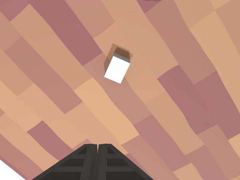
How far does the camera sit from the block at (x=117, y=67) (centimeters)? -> Around 22.7 cm.
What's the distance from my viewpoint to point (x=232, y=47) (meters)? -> Around 0.231 m.
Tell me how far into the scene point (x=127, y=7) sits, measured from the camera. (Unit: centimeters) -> Around 21.5 cm.
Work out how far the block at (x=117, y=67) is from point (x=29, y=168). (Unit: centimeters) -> Around 20.6 cm.
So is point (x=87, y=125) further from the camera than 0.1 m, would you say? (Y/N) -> Y.
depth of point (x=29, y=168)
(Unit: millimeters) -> Around 306 mm.
